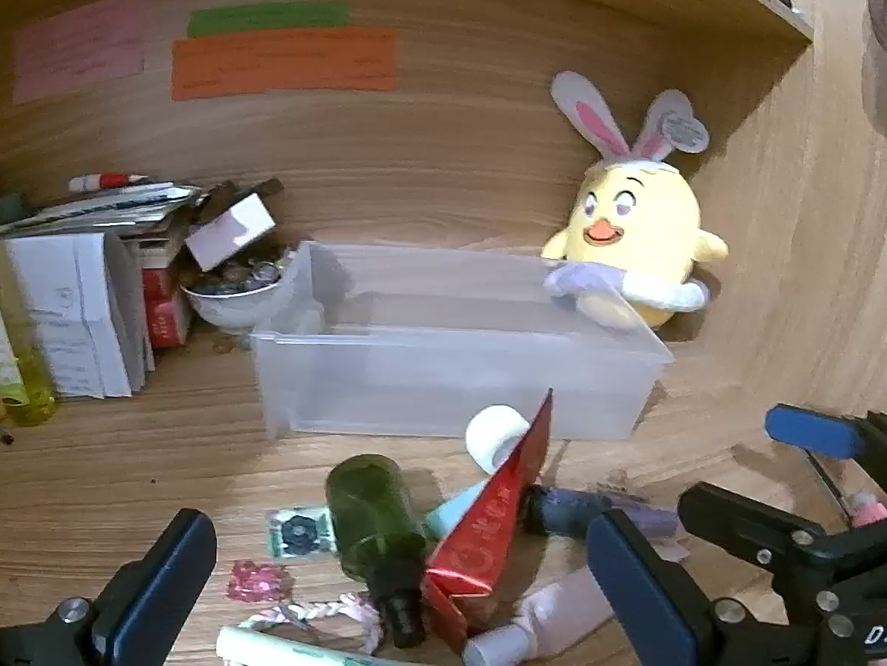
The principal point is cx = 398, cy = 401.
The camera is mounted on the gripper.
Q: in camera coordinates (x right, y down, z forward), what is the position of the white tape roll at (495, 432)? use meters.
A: (0.053, 0.027, 0.257)
